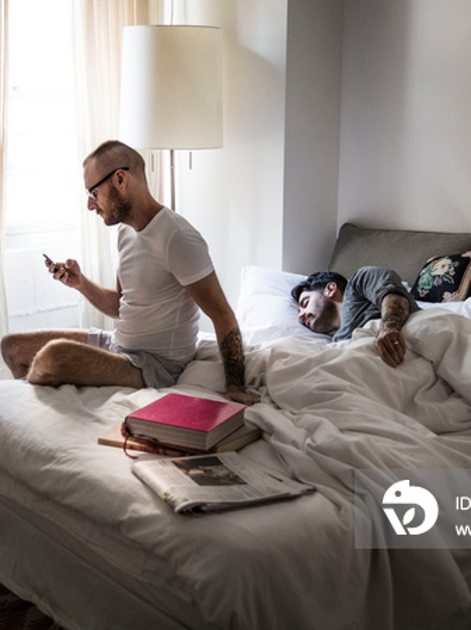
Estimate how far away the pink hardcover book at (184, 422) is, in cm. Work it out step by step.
Edges: (130, 413), (236, 431)
Real size ≈ 26.5 cm
Size in pixels = sqrt((236 - 130)^2 + (431 - 413)^2) = 108 px
Focal length ≈ 820 px
Depth = focal length * real size / size in pixels = 820 * 26.5 / 108 = 201.2 cm
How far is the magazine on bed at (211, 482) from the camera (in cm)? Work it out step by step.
Edges: (130, 468), (315, 488)
Real size ≈ 39.9 cm
Size in pixels = sqrt((315 - 130)^2 + (488 - 468)^2) = 186 px
Depth = focal length * real size / size in pixels = 820 * 39.9 / 186 = 175.9 cm
